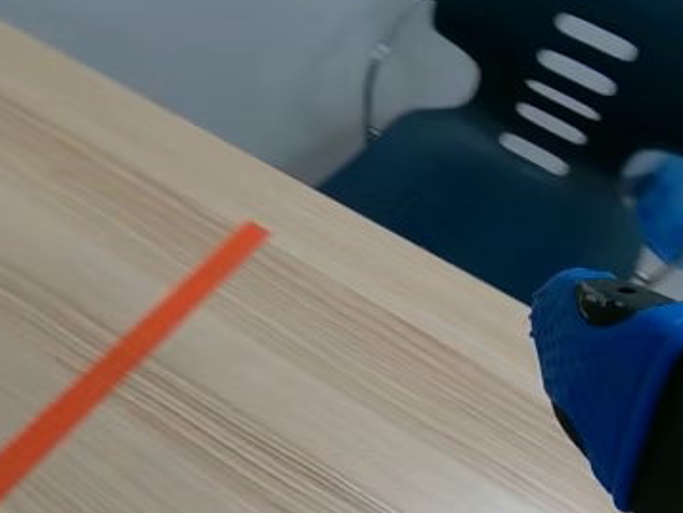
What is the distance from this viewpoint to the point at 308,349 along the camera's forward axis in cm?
46.8

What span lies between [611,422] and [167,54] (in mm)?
1061

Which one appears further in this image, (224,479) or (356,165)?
(356,165)

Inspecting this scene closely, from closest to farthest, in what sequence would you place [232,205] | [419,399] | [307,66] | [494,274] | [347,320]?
[419,399], [347,320], [232,205], [494,274], [307,66]

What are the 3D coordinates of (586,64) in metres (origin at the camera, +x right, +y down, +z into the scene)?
(0.352, -0.277, 1.096)

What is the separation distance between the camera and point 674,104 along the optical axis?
104.4 centimetres

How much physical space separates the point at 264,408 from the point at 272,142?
91.8 cm

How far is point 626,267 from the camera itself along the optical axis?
1.112 metres

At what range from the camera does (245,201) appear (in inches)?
21.58

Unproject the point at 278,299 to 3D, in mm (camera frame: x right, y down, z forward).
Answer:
(-42, 28, 491)

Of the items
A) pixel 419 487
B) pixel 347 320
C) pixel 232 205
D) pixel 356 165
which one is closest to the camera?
pixel 419 487

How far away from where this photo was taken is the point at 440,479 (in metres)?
0.426

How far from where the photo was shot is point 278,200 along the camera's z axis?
55.9cm

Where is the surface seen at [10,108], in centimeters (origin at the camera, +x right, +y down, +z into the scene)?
(-24.9, -11.2, 55.6)

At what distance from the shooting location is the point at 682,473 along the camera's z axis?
3.47 inches

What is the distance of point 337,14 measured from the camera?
1.170m

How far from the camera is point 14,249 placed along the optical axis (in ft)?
1.526

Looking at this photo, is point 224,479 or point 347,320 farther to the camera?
point 347,320

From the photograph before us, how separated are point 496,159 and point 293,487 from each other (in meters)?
0.909

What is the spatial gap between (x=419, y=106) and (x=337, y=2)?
0.875 feet

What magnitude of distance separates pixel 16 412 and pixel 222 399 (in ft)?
0.367

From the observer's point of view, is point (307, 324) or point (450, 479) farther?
point (307, 324)

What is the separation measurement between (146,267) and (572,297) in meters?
0.410
